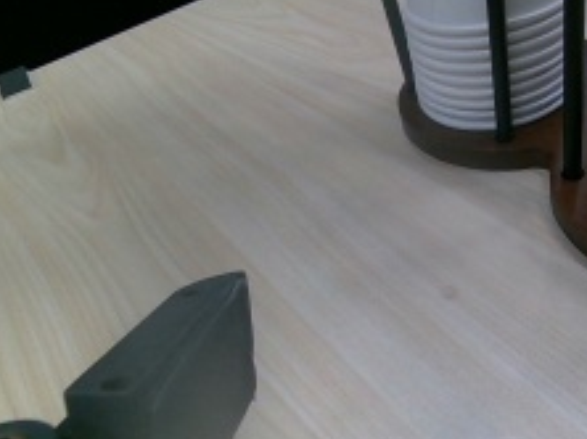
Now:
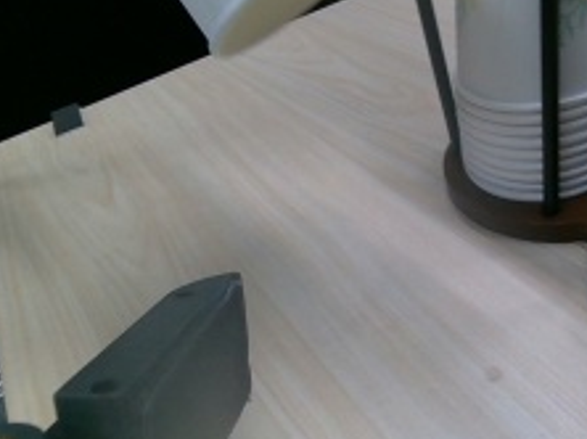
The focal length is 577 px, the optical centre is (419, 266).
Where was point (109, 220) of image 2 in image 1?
[60, 175]
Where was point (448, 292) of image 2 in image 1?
[404, 221]
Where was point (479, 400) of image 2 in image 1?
[435, 317]
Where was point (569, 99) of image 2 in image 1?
[517, 18]
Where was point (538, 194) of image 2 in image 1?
[491, 122]
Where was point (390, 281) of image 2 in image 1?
[346, 215]
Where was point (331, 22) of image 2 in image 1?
out of view
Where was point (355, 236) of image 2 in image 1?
[311, 175]
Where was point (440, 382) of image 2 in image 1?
[396, 303]
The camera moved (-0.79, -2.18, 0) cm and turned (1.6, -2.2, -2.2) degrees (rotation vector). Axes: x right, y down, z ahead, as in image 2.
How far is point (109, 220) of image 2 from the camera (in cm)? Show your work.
Same point in image 1: (60, 175)
Lens distortion: small
Corrected for the turn = (60, 175) rotated by (-1.6, 2.2, 2.2) degrees = (95, 180)
Shift in y = 180 - 220 = -40 px
Pixels from centre = 180 - 266 = -86 px
Depth = (focal length * move down - pixels from centre * move ahead) / shift = (577 * (-2.18) - (-86) * 0) / (-40) = (-1257.86 - 0) / (-40) = -1257.86 / (-40) = 31.4 cm
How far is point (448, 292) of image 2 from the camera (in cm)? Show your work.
Same point in image 1: (404, 221)
Lens distortion: small
Corrected for the turn = (404, 221) rotated by (-1.6, 2.2, 2.2) degrees = (428, 237)
Shift in y = 237 - 292 = -55 px
Pixels from centre = 237 - 266 = -29 px
Depth = (focal length * move down - pixels from centre * move ahead) / shift = (577 * (-2.18) - (-29) * 0) / (-55) = (-1257.86 - 0) / (-55) = -1257.86 / (-55) = 22.9 cm
